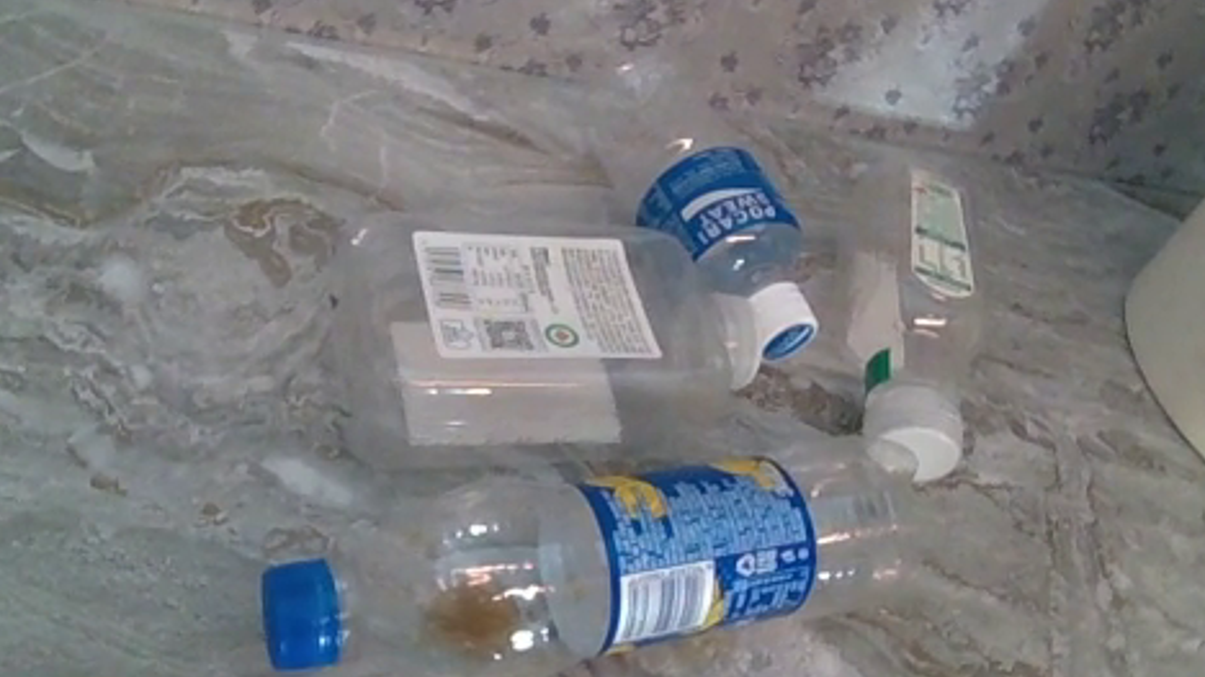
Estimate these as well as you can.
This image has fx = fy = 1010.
If a depth image from this camera shows near things brighter, would the white-capped bottle located at [920, 325] appear darker than the blue-labelled bottle located at [624, 562]? Format: JSON

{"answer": "yes"}

Which way would a fan aimed from the small blue bottle located at [719, 222] at the white-capped bottle located at [920, 325] push the air, right or left as seen by the camera? Format: JSON

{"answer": "right"}

Suppose the picture is mirrored top-to-bottom. Is the small blue bottle located at [719, 222] then to the right or left of the white-capped bottle located at [920, 325]? Format: JSON

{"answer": "left"}

